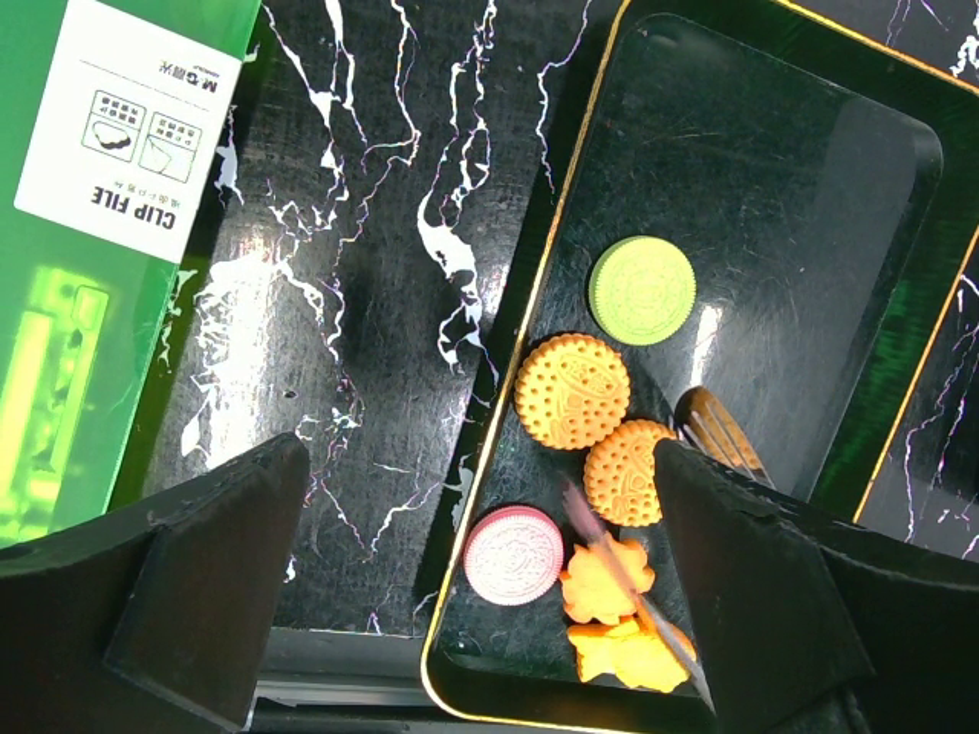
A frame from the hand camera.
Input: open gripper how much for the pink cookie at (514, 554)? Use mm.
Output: About 45mm, judging by the image.
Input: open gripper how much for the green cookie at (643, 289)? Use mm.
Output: About 45mm, judging by the image.
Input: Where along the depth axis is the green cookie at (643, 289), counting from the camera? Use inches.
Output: Maybe 9.5in.
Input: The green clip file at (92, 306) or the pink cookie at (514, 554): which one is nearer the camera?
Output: the green clip file
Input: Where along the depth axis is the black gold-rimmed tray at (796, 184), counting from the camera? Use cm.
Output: I'd say 25.5cm.
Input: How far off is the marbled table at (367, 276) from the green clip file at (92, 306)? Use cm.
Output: ~9.5cm
